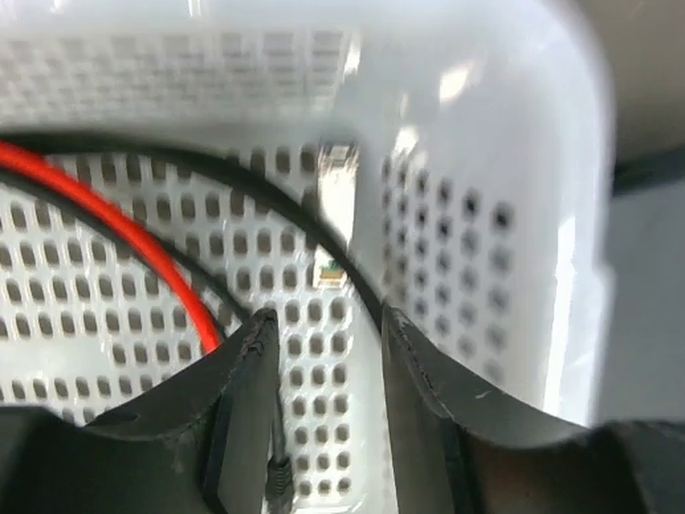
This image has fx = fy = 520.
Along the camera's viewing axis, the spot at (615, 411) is 19.9 centimeters out.
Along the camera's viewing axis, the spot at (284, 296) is 21.7 centimeters out.
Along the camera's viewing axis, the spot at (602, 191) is 10.2 centimeters out.
